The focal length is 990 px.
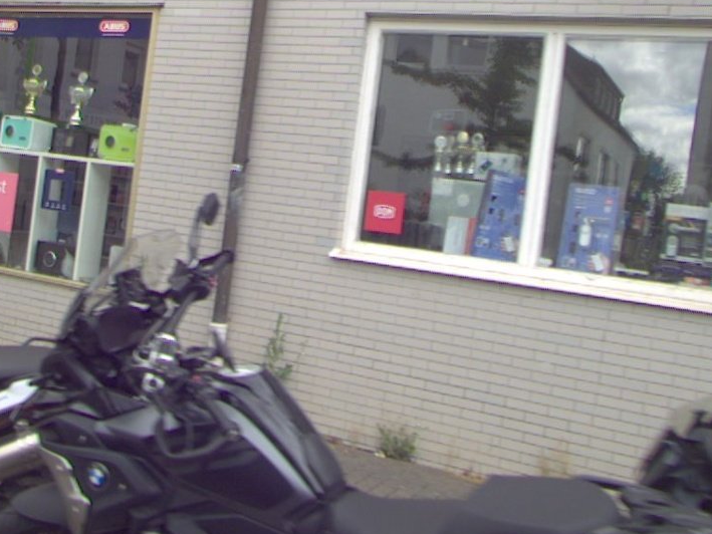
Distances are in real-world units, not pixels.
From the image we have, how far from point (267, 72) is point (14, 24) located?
239 centimetres

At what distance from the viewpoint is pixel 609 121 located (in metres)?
9.32

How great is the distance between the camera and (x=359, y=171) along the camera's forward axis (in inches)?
255

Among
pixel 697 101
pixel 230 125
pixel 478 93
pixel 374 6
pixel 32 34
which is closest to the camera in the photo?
pixel 374 6

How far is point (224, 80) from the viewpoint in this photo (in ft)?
22.1

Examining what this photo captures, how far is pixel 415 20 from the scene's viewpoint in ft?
20.6

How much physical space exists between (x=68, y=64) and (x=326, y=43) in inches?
252

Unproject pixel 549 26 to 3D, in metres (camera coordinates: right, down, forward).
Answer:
(1.13, -1.38, 6.01)

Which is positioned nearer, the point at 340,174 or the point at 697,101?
the point at 340,174

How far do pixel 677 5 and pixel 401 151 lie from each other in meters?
4.70

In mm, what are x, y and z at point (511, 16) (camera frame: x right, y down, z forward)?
(908, -1432, 5977)

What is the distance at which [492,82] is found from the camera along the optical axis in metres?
9.79

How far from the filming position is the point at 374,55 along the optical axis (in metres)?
6.42

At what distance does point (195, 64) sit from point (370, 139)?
1414mm

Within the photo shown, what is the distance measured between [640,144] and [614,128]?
26 cm

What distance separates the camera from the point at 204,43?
22.3 ft

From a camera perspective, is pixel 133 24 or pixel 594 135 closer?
pixel 133 24

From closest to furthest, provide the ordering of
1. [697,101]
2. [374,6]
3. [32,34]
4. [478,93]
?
[374,6] → [32,34] → [697,101] → [478,93]

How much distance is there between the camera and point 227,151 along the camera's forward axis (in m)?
6.76

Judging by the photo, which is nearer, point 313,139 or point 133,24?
point 313,139

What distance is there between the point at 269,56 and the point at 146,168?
122cm

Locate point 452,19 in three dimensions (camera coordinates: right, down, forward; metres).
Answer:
(0.58, -1.47, 6.18)

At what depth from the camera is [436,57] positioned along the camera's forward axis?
902cm
